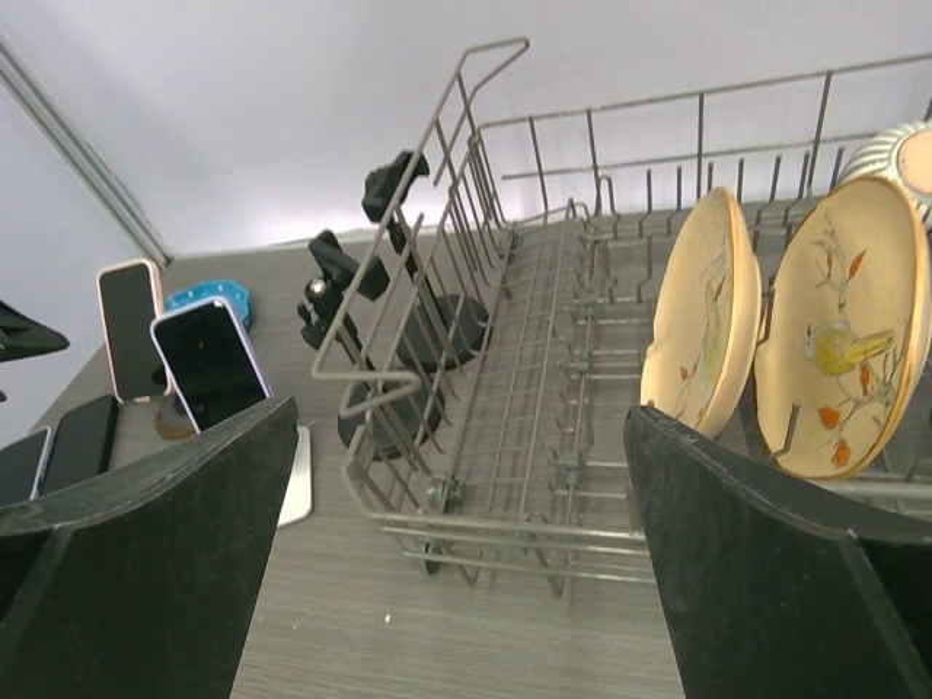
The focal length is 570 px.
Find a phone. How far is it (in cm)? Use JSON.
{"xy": [131, 284], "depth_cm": 60.5}
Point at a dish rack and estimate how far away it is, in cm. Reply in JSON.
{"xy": [516, 487], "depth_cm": 49.1}
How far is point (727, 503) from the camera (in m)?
0.090
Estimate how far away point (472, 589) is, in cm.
44.0
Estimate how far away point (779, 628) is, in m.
0.075
